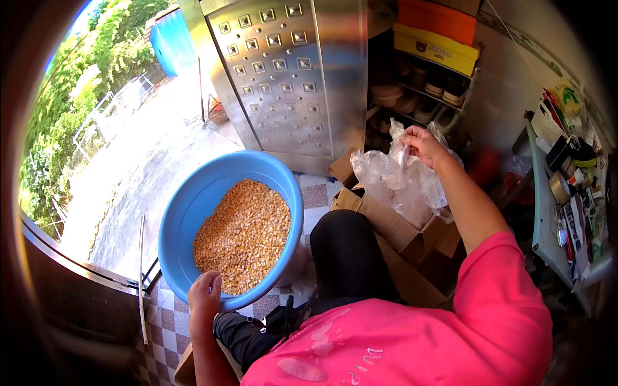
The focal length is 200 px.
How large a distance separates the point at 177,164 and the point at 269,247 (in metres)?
1.93

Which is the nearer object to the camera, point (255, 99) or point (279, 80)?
point (279, 80)

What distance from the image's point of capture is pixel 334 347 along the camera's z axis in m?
0.20

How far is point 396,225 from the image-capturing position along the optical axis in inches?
19.10

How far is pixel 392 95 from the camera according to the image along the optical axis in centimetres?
73.0

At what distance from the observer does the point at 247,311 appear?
0.72 meters

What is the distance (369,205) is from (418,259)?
0.804 ft

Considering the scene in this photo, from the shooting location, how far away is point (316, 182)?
3.592 feet

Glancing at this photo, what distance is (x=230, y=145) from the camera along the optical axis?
1.66 meters

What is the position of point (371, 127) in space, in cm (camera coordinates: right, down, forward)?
(27.1, -37.1, 96.5)

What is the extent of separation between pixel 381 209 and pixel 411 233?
102mm

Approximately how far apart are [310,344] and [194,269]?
1.514 feet

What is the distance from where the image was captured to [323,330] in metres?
0.24

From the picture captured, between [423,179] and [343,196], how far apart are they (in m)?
0.29

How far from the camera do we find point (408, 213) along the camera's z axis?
47.2cm

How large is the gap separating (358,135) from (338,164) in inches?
7.13

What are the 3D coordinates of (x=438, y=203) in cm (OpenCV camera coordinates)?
(30.1, 1.3, 43.8)

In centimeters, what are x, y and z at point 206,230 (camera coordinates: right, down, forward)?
(-38.9, 11.0, 59.1)

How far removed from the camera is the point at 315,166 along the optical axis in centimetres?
115.1
